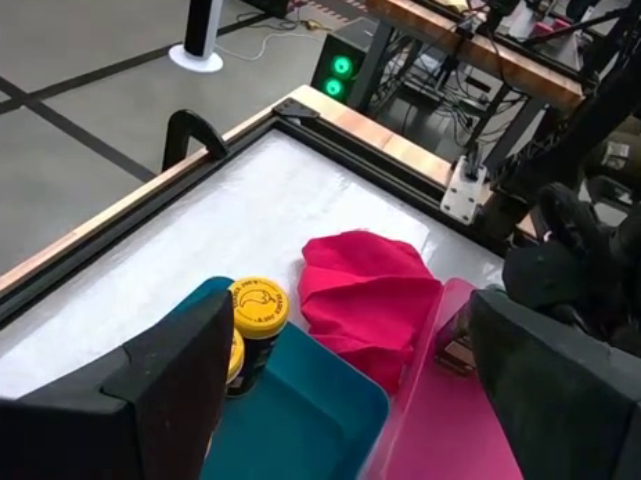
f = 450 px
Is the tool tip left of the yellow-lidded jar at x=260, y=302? No.
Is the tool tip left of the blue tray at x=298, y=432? No.
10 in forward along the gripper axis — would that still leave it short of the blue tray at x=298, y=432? No.
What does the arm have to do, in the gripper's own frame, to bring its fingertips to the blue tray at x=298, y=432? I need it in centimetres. 2.5 cm left / 23.6 cm down / 20.7 cm forward.
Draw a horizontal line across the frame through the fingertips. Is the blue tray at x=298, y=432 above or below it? Below.
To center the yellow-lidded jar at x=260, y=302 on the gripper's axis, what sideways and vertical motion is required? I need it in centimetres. 5.0 cm left / 10.4 cm down.
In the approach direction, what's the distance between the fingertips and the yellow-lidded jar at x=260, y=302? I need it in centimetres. 19.8 cm.
